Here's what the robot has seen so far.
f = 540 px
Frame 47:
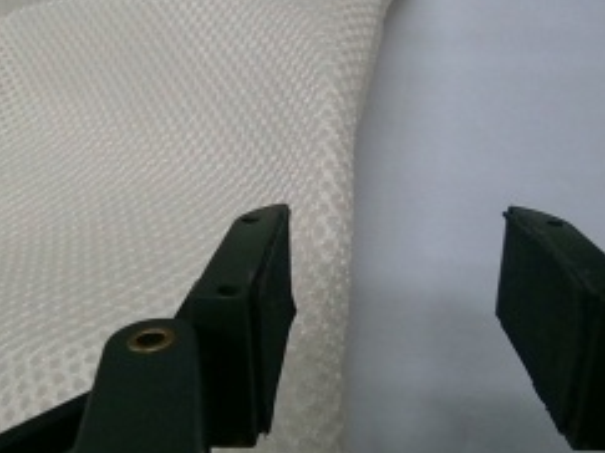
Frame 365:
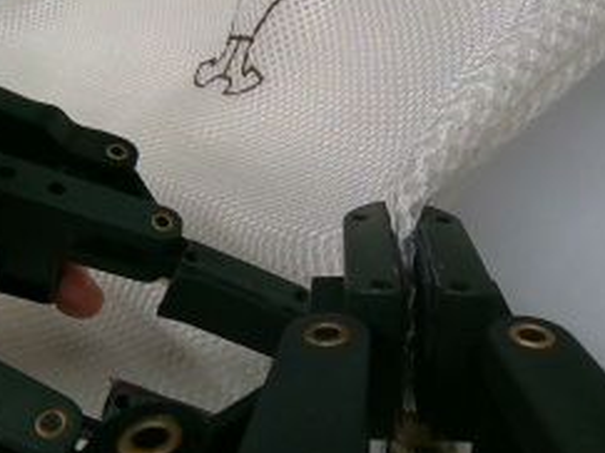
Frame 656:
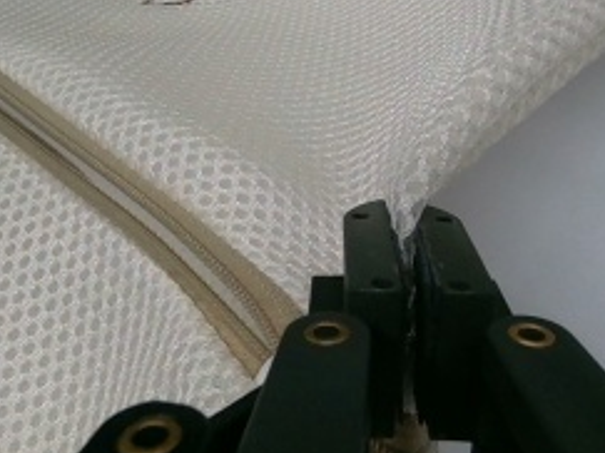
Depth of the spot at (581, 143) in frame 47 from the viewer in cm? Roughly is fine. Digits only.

16

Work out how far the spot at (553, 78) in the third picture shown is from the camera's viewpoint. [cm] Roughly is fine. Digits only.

12

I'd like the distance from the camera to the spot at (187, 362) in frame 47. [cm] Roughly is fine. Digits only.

7

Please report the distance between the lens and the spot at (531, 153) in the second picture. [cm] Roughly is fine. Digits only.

18

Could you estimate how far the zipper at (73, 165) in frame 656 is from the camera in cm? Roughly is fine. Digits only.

13

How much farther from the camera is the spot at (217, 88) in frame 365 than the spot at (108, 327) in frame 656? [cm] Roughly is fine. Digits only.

15

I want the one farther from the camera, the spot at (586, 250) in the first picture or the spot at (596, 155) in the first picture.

spot at (596, 155) in the first picture

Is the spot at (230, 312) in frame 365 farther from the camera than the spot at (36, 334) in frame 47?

Nope

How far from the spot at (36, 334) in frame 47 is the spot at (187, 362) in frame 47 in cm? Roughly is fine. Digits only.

10

